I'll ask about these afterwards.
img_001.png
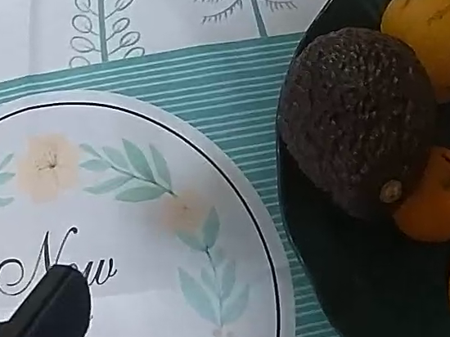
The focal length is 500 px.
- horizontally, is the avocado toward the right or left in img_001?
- Right
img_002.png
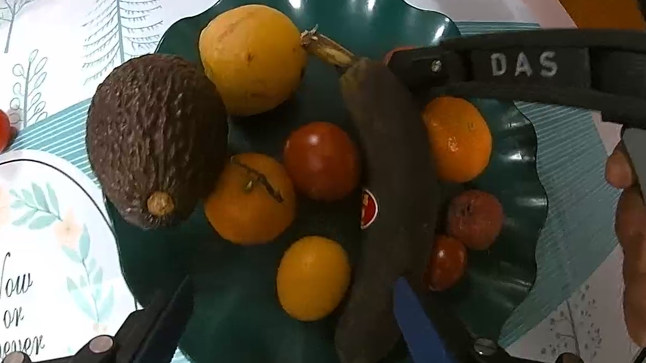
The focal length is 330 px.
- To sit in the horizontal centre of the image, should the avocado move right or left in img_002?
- Right
